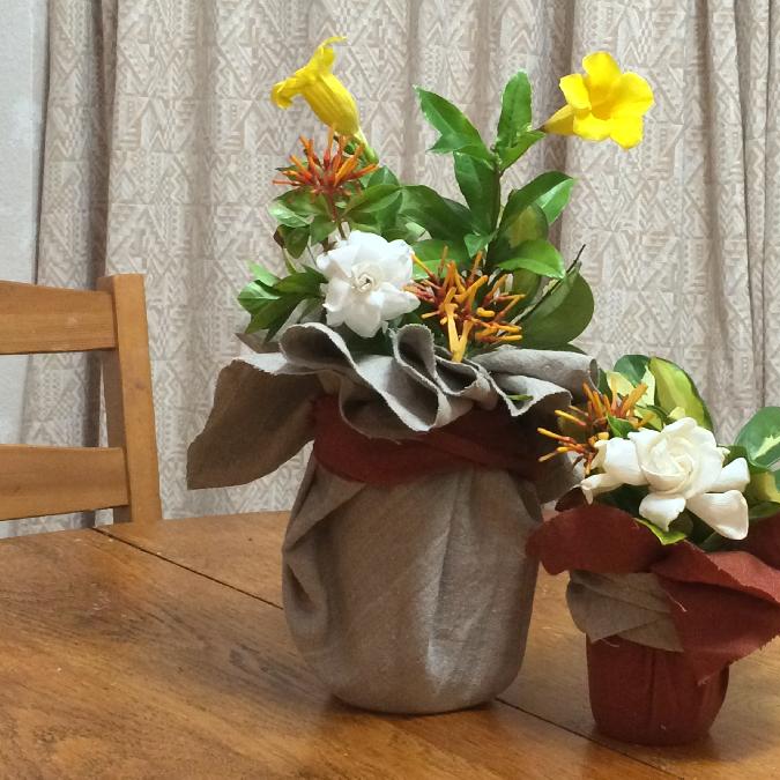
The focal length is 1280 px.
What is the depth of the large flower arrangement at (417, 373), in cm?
72.2
